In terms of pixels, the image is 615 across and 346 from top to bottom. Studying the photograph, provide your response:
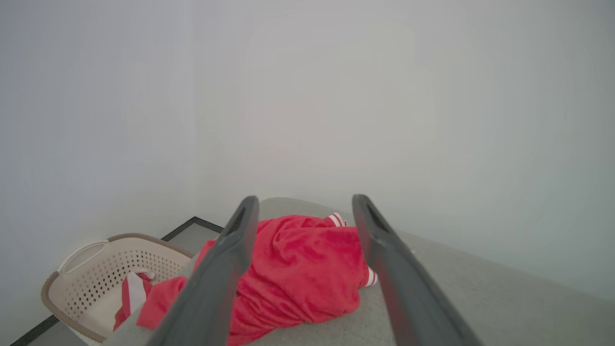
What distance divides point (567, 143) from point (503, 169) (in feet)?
0.391

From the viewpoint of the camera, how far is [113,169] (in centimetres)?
50.7

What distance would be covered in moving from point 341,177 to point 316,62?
27.9cm

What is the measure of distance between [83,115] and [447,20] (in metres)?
0.695

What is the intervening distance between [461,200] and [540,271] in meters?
0.270

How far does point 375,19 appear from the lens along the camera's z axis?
0.454 meters

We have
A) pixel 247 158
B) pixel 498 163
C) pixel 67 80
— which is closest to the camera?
pixel 67 80

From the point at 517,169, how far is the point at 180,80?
2.607 ft

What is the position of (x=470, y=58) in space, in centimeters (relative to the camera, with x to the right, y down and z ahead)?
(30.8, -20.1, 43.2)

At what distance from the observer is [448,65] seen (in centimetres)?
44.7

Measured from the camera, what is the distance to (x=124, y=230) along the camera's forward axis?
579 mm

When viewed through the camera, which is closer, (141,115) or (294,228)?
(294,228)

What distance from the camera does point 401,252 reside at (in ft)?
0.227

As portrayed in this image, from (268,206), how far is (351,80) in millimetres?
320

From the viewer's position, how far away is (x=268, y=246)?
1.009ft

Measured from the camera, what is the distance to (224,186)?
2.390 ft

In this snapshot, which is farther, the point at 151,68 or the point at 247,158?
the point at 247,158

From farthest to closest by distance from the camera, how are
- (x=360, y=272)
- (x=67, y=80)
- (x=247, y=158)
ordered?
(x=247, y=158), (x=67, y=80), (x=360, y=272)

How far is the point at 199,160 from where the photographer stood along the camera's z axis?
2.349ft

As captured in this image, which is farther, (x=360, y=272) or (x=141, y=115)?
(x=141, y=115)

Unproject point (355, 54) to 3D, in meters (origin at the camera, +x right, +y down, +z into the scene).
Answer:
(0.101, -0.230, 0.488)

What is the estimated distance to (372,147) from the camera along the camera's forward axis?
1.804ft

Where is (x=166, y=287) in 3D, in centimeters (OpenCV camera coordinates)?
(-16.2, 14.1, 26.7)
